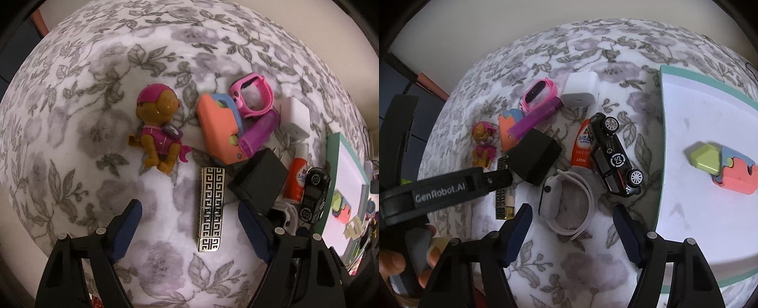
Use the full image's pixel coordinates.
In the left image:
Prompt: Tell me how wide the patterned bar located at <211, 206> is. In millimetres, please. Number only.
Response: 21

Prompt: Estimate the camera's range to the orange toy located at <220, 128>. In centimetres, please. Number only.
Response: 12.4

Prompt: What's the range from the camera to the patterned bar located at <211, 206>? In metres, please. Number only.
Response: 0.122

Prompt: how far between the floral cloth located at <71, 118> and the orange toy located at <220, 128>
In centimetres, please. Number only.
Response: 17.5

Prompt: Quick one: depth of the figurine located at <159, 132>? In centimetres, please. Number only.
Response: 11.6

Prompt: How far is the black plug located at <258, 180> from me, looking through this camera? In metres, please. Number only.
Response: 0.115

